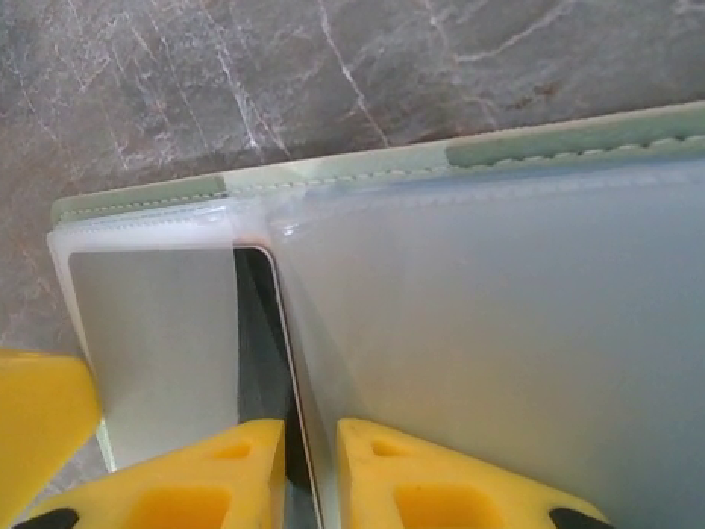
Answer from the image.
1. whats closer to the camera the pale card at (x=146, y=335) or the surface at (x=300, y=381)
the surface at (x=300, y=381)
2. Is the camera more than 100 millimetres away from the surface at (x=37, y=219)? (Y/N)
Y
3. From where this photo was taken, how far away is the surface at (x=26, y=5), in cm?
12.2 centimetres
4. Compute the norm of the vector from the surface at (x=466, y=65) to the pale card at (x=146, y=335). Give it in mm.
82 millimetres
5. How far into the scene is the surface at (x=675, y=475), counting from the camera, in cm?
6.7 centimetres
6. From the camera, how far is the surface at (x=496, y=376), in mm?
76 millimetres
